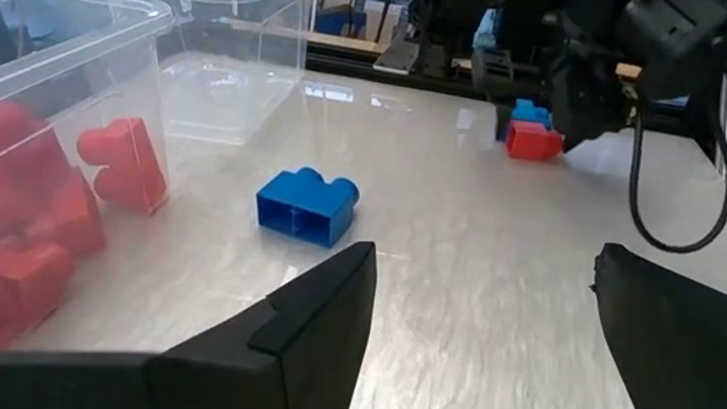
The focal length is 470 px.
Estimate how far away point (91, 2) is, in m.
0.315
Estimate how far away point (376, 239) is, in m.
0.366
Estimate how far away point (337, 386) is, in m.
0.081
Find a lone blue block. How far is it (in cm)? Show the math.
Position in the image: (305, 204)
Endpoints: (261, 189), (353, 218)
Size in pixels = √((353 − 261)² + (218 − 189)²) = 96 px
Real size ≈ 7.2 cm
Distance = focal length × real size ÷ size in pixels = 470 × 7.2 ÷ 96 = 35.2 cm
